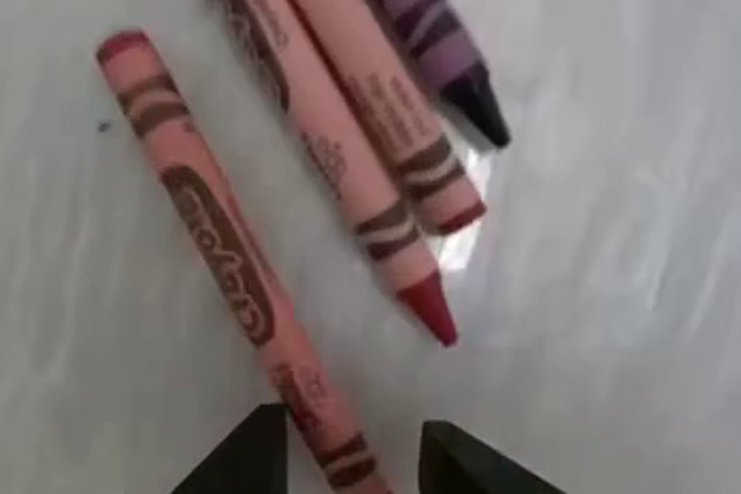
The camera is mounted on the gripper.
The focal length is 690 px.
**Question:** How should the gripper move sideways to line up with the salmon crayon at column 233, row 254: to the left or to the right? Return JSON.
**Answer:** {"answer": "left"}

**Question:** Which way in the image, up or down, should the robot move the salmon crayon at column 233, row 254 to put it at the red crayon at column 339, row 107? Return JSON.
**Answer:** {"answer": "up"}

